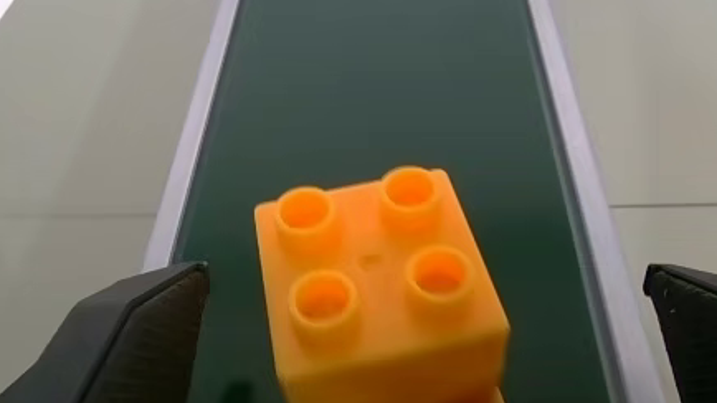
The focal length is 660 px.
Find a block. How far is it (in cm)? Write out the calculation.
Pixel: (395, 360)
Edge pixels: (269, 320), (488, 278)
Span in pixels = sqrt((488 - 269)^2 + (320 - 278)^2) = 223 px
Physical span ≈ 2.8 cm
Distance from the camera = focal length * physical span / span in pixels = 660 * 2.8 / 223 = 8.3 cm
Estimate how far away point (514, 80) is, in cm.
15.4
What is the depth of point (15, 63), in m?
0.30
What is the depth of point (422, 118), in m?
0.15
